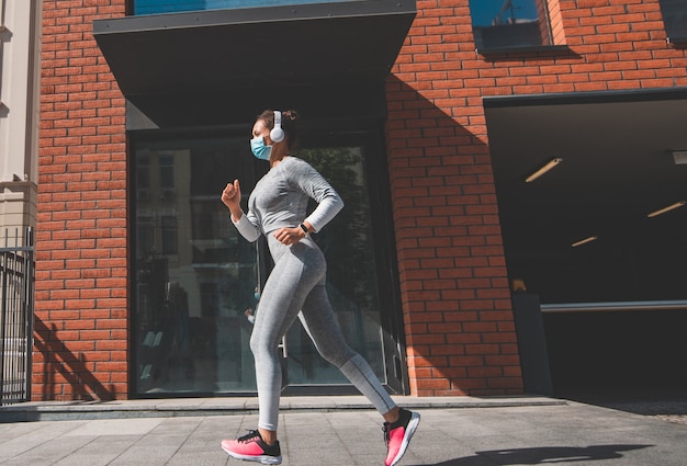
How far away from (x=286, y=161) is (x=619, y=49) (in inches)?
181

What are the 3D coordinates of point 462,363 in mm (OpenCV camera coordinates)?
(1146, 1257, 4840)

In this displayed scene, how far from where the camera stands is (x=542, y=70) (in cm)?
541

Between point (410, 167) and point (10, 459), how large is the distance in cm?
408

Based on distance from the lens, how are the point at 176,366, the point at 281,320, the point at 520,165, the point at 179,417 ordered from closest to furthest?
the point at 281,320
the point at 179,417
the point at 176,366
the point at 520,165

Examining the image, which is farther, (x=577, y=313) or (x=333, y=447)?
(x=577, y=313)

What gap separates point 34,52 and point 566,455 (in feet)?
62.8

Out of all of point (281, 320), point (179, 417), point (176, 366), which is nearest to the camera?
point (281, 320)

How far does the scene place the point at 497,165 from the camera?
8.09 m

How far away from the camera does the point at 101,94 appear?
5438mm

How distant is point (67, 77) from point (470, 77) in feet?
14.4

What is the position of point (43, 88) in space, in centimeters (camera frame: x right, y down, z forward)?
(-325, -157, 544)

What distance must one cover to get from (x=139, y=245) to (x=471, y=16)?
14.5 ft

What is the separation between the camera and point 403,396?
4.94m

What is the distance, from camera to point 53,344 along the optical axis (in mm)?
4938

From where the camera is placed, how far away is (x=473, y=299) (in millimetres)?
4992

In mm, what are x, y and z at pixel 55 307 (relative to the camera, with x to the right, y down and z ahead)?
(-2867, 743, 5004)

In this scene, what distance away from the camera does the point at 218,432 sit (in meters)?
3.53

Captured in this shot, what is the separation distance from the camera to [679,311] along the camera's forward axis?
19.4 ft

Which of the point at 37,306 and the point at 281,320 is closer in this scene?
the point at 281,320

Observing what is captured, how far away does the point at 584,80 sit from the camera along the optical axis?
17.7 ft

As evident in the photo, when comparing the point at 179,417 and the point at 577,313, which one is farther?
the point at 577,313

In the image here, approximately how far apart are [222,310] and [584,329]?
171 inches
